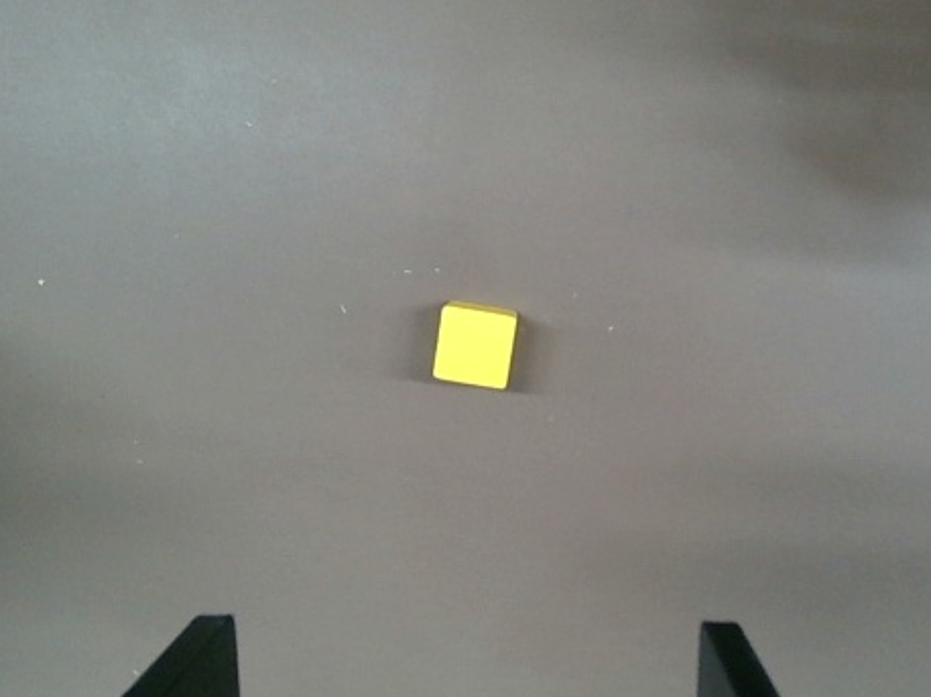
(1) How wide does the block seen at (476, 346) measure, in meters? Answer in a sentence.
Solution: The width of the block seen at (476, 346) is 0.052 meters.
